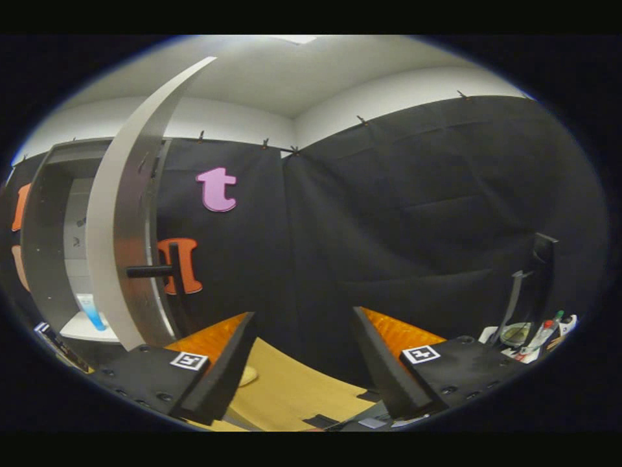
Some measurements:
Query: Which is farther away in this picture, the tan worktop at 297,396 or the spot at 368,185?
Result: spot at 368,185
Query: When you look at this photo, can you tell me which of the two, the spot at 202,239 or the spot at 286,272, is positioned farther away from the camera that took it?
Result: spot at 286,272
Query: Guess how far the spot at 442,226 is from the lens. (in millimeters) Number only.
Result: 709
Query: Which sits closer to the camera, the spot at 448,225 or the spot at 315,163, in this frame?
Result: spot at 448,225
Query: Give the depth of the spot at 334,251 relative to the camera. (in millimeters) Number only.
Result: 1038
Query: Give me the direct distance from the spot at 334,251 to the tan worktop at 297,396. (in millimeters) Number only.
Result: 761
